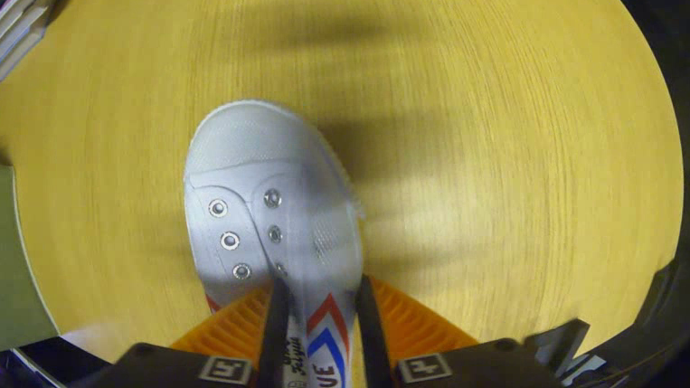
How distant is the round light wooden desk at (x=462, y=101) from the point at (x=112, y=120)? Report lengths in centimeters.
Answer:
26.5 cm
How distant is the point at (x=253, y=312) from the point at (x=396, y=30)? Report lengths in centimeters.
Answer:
20.6 cm
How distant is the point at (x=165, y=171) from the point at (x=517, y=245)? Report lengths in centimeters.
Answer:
24.5 cm
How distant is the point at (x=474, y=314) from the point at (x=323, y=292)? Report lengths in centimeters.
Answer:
11.8 cm
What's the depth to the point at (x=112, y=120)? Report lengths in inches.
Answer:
7.1 in
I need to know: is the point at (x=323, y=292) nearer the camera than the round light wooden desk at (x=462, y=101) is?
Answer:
Yes
